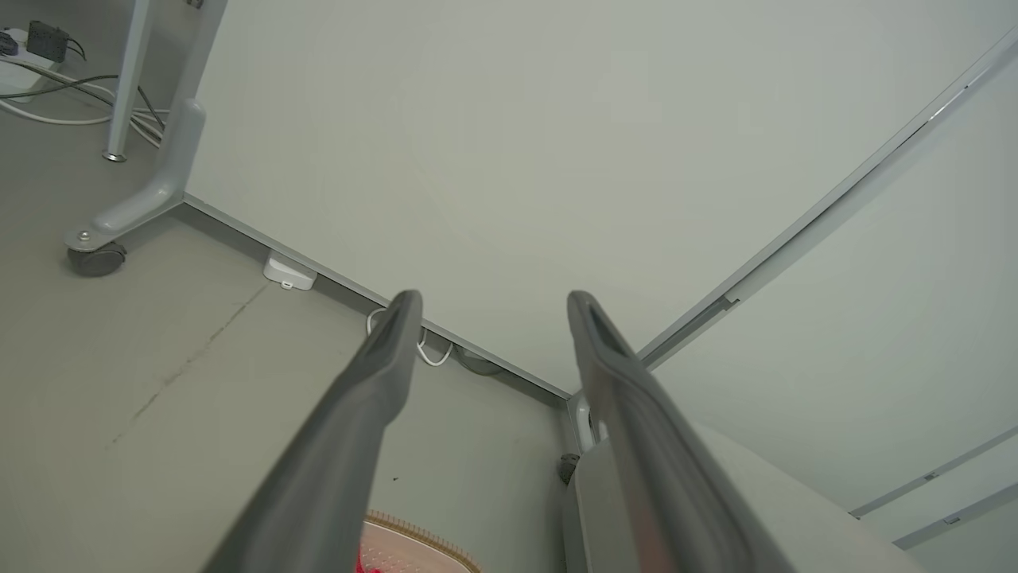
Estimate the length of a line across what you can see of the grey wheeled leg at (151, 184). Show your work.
Real size ≈ 24.7 cm
Opposite edges: (93, 252), (203, 126)
Size in the image = √((203 − 93)² + (252 − 126)²) = 167 px
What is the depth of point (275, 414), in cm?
57.7
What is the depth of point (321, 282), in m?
0.83
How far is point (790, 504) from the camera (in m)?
0.58
